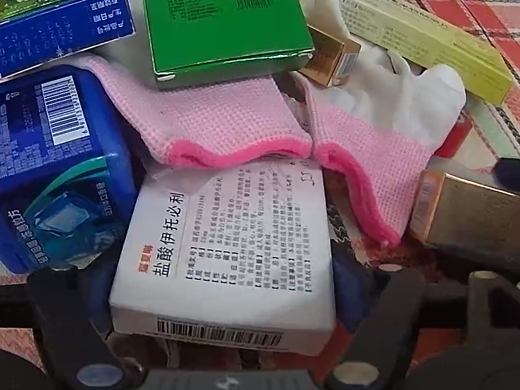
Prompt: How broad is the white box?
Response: roughly 6.1 centimetres

